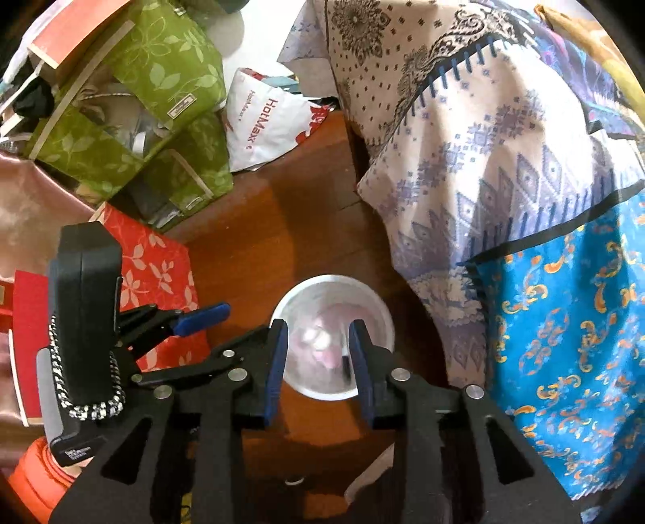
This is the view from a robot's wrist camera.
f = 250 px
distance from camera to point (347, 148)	67 cm
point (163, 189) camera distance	60 cm
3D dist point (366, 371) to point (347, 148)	71 cm
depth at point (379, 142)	20 cm
